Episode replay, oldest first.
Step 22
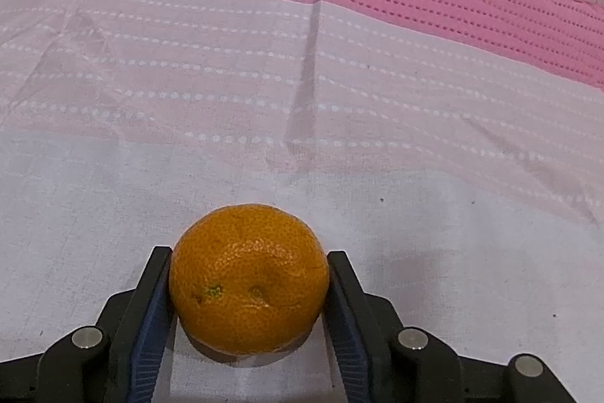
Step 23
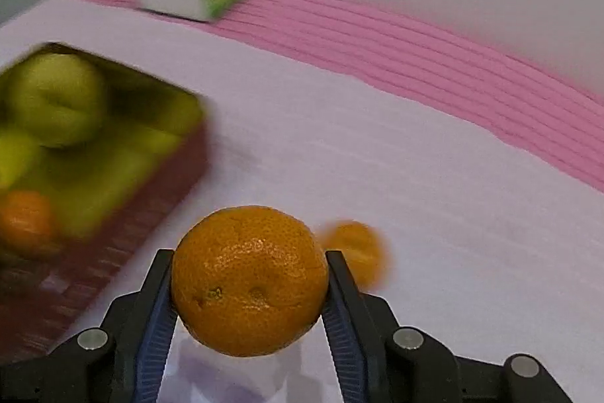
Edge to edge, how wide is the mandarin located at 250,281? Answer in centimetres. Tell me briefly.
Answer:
About 4.0 centimeters across.
